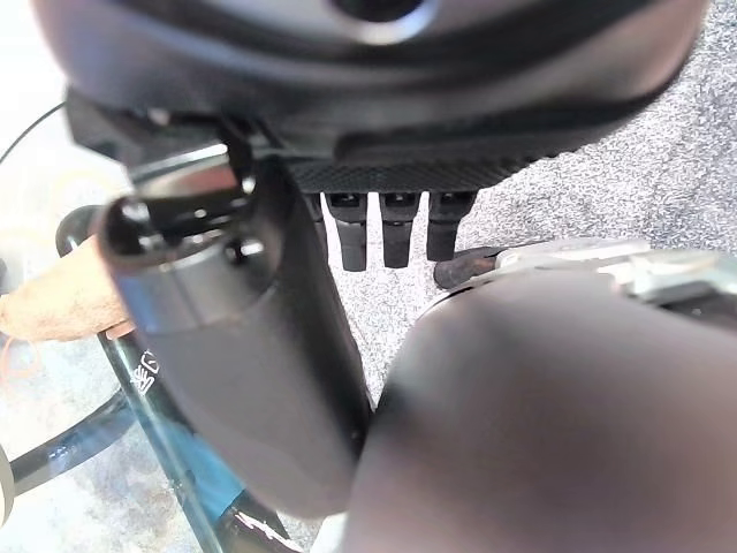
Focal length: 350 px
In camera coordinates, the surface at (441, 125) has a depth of 5.3 cm.
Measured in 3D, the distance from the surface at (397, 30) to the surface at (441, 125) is 1.5 cm.
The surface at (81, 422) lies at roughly 46.8 cm from the camera.
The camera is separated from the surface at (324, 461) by 7.5 cm.
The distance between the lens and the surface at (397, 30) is 4.2 cm.
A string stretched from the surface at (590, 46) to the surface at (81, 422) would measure 63.0 cm.
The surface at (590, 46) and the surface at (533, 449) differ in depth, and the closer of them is the surface at (590, 46).
